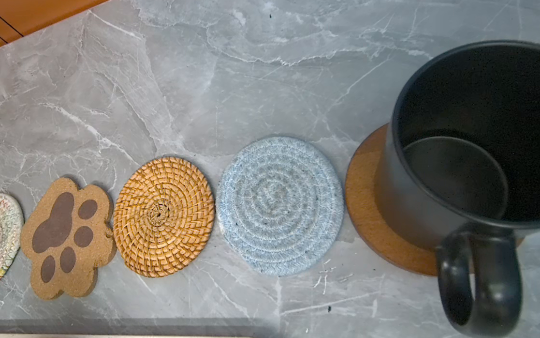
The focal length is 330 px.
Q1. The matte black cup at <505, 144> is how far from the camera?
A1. I'd estimate 22.9 centimeters.

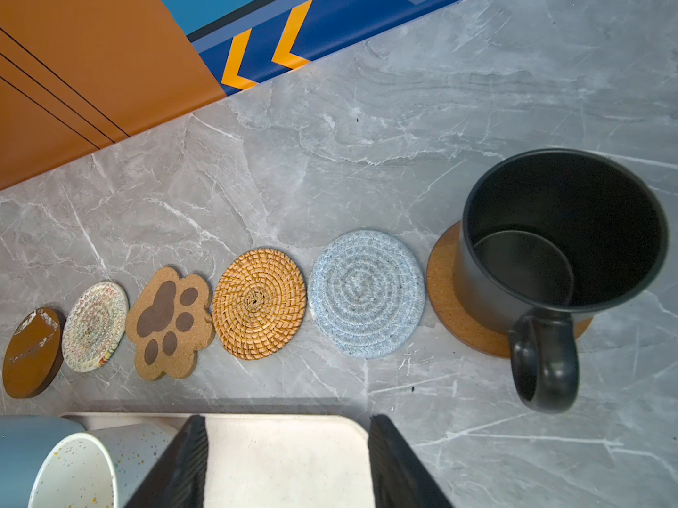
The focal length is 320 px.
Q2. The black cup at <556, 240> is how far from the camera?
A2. I'd estimate 24.9 centimeters.

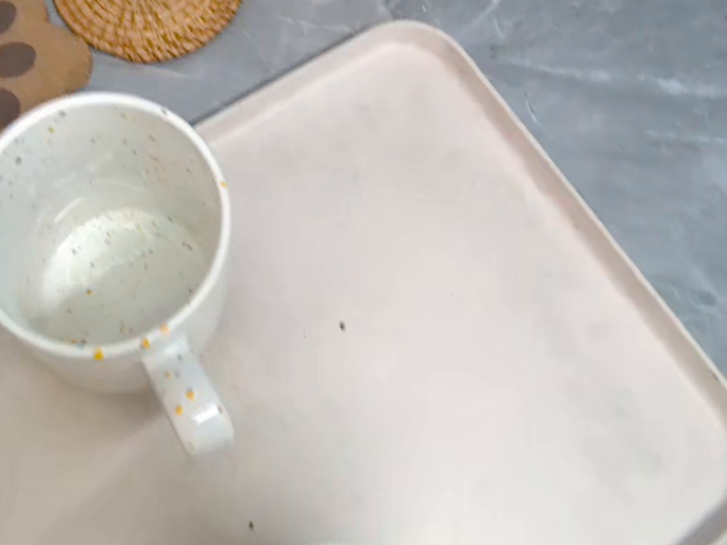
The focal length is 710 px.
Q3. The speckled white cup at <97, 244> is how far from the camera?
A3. I'd estimate 31.4 centimeters.

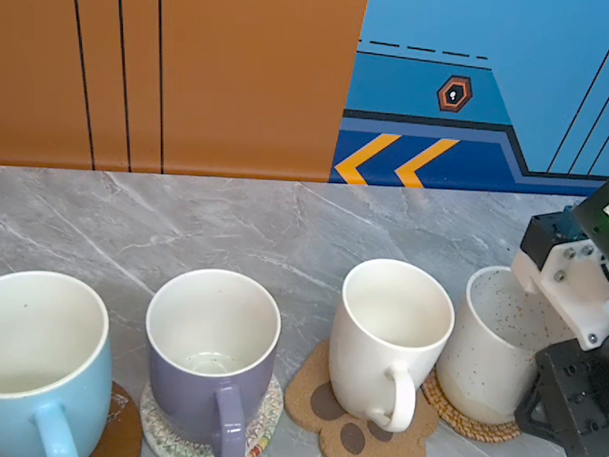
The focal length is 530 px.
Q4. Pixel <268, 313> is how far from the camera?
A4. I'd estimate 37.6 centimeters.

